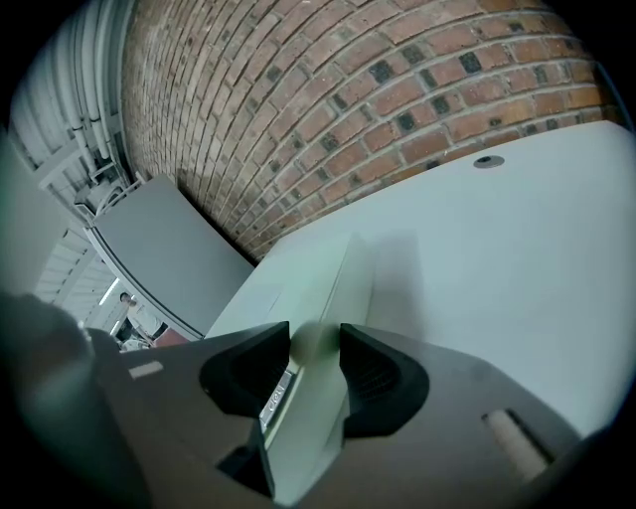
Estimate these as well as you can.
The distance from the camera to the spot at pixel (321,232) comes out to 0.41m.
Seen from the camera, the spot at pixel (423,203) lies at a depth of 0.21m.
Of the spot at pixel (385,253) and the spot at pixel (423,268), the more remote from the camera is the spot at pixel (385,253).
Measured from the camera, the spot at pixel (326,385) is 0.09m away.
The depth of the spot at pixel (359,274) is 0.14m.
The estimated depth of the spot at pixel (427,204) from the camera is 0.20m.
